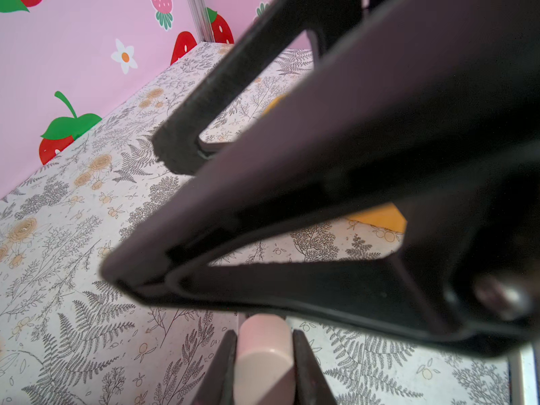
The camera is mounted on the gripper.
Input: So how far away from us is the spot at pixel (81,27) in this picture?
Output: around 18.2 inches
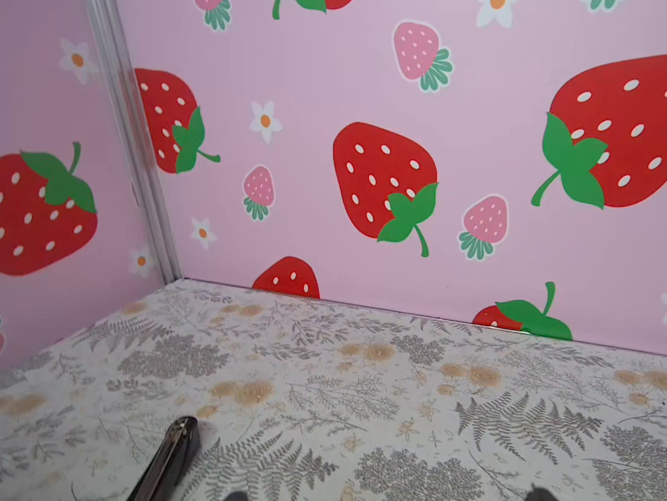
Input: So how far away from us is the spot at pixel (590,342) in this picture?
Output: around 21.6 inches
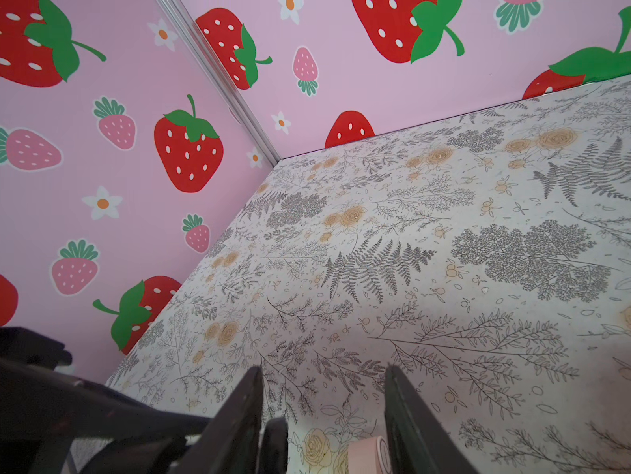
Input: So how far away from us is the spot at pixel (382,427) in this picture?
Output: around 9.2 inches
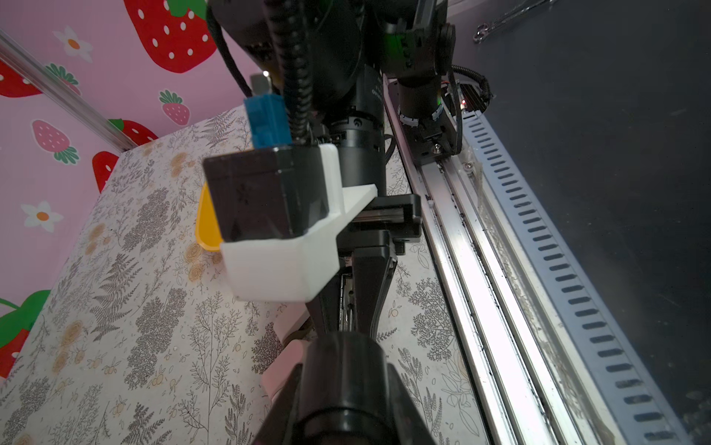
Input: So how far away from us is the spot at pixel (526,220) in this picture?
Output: around 11.4 inches
